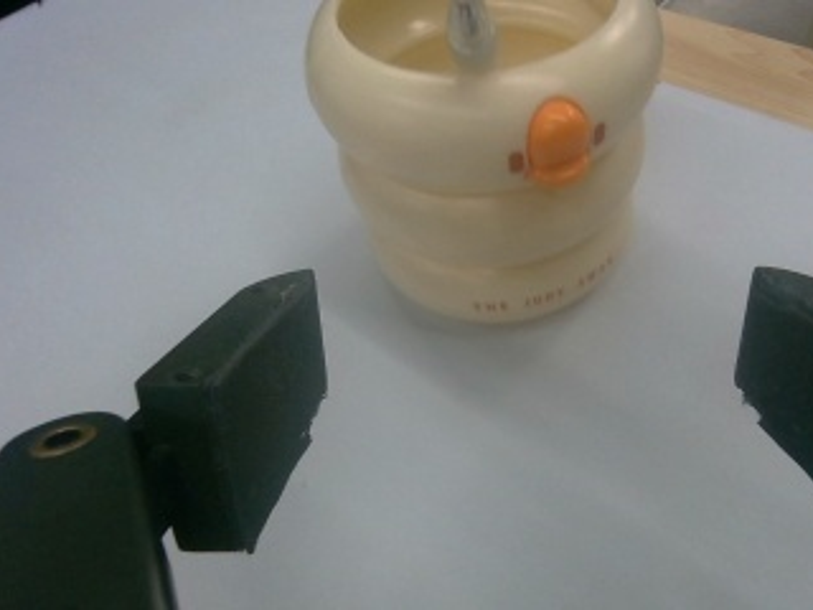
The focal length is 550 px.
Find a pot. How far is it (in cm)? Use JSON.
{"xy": [486, 153], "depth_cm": 13.4}
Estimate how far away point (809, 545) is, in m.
0.159
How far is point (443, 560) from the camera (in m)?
0.162
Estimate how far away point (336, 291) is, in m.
0.219
